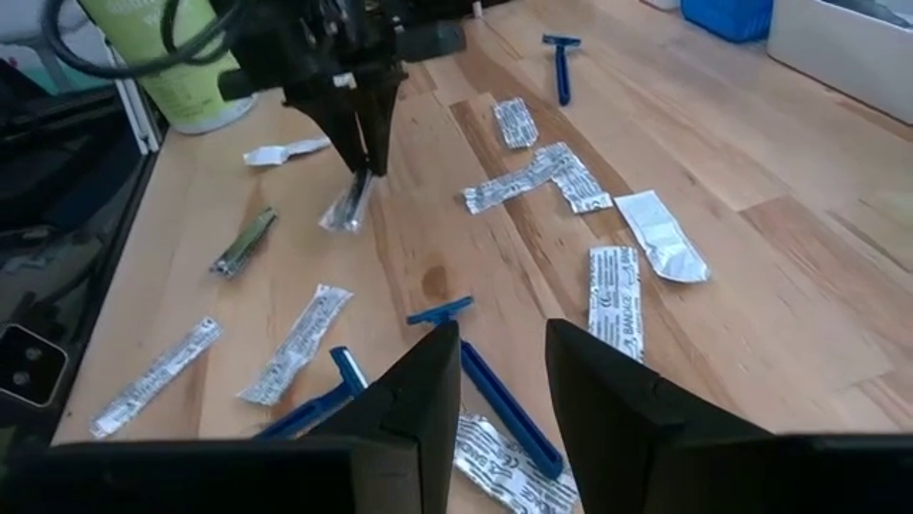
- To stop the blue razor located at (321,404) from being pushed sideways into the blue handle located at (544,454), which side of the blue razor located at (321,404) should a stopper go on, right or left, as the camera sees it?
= right
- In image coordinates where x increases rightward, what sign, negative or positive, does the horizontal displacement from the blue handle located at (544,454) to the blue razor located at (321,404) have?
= negative
